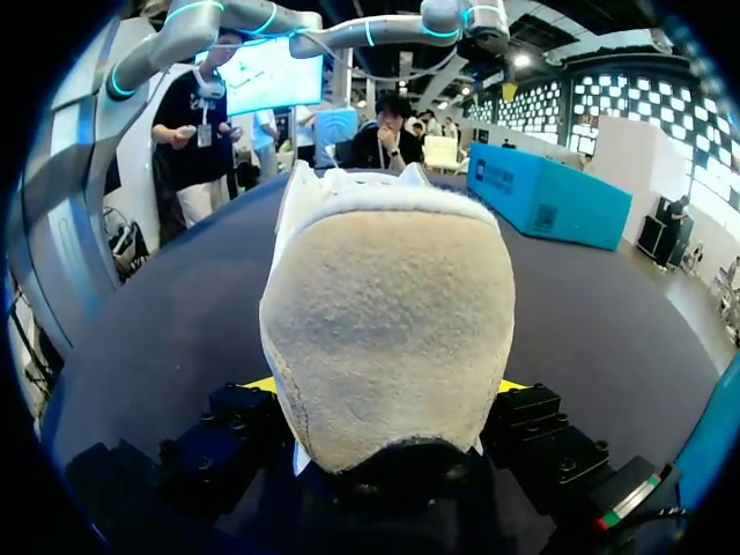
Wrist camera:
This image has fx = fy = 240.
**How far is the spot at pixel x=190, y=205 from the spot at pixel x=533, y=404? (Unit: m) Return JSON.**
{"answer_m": 1.411}

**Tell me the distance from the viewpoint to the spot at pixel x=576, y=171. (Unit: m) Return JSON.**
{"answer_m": 0.288}

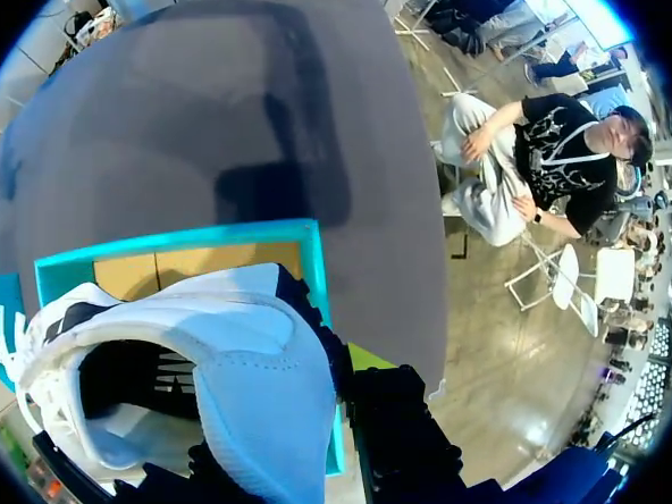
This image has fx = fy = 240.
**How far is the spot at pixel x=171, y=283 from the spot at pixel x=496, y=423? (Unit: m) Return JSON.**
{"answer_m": 2.911}

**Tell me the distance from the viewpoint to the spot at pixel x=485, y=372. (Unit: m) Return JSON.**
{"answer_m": 1.440}

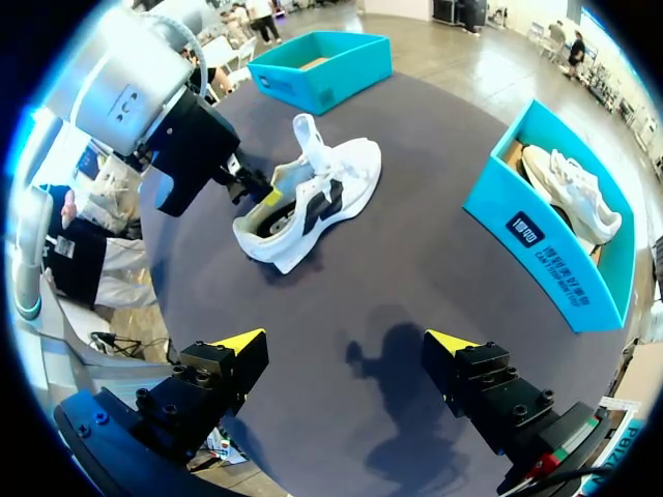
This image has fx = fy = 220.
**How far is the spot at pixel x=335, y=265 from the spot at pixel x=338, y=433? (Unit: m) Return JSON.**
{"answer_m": 0.288}

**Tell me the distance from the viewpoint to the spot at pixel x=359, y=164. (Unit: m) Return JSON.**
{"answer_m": 0.320}

